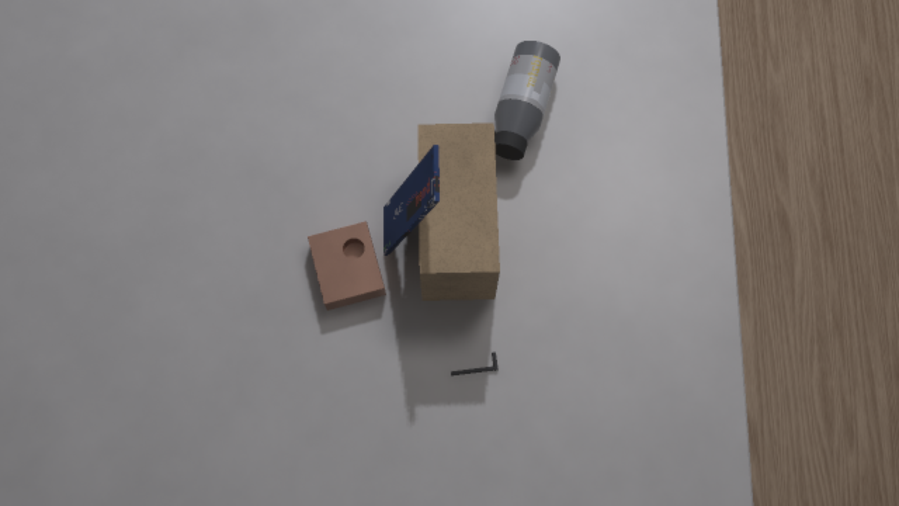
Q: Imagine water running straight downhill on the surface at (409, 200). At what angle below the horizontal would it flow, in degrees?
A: Approx. 70 deg.
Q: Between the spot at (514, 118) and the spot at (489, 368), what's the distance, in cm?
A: Approx. 21.9cm.
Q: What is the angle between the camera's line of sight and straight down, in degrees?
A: Approx. 18 deg.
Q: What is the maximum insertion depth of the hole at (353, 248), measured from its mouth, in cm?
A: Approx. 1.2cm.
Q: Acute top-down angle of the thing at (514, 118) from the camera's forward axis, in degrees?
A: Approx. 16 deg.
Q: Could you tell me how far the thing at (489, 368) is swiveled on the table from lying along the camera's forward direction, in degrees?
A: Approx. 82 deg.
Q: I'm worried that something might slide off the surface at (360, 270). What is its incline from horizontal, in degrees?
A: Approx. 0 deg.
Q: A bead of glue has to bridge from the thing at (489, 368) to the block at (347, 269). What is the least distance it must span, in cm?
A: Approx. 8.8cm.
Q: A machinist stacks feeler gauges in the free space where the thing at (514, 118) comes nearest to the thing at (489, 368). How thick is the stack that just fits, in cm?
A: Approx. 17.5cm.
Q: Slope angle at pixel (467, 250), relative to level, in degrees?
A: Approx. 0 deg.
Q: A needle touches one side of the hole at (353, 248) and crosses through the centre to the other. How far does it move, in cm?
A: Approx. 1.9cm.
